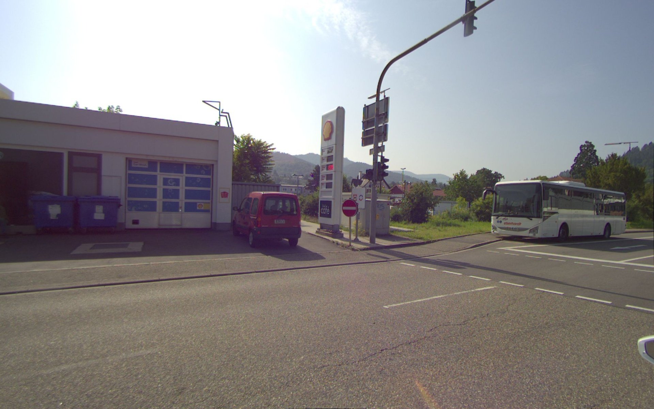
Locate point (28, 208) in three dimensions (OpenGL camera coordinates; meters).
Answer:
(-10.71, -0.04, -11.93)

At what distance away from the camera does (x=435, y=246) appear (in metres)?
12.5

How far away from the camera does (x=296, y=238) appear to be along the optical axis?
37.9 feet

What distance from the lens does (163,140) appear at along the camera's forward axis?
13684mm

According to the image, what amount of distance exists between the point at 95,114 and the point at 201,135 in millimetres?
3719

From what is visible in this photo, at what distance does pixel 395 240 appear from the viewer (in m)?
12.7

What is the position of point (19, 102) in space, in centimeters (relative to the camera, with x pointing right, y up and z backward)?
(-1061, 343, -1146)

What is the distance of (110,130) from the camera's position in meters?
12.9

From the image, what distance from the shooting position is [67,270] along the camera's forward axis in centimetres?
709

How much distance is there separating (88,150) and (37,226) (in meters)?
3.10

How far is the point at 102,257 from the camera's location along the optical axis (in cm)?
848

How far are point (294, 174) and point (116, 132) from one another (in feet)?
85.1

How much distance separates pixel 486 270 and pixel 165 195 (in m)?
12.5

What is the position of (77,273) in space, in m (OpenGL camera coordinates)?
(-5.17, -1.31, -6.87)

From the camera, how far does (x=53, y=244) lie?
9.80m

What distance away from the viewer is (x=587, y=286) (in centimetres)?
674

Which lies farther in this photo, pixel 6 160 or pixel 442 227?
pixel 442 227

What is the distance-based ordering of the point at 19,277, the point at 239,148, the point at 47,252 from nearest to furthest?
the point at 19,277, the point at 47,252, the point at 239,148

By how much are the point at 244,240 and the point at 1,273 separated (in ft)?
20.7

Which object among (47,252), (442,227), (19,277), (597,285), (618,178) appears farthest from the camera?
(618,178)

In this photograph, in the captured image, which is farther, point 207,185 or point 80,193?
point 207,185

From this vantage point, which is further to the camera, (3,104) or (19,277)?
(3,104)

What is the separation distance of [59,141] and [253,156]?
37.0 feet
